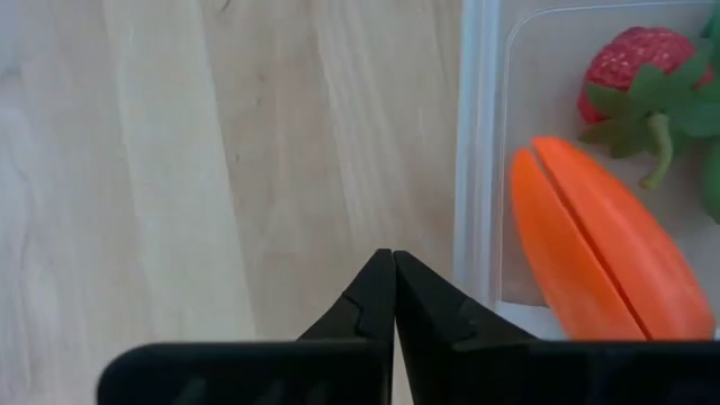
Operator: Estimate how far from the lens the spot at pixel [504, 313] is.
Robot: 138 mm
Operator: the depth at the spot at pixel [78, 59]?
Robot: 168 mm
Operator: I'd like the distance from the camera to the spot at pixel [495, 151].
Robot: 136 mm
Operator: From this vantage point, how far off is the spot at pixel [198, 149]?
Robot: 159 mm
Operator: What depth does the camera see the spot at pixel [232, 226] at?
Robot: 156 mm
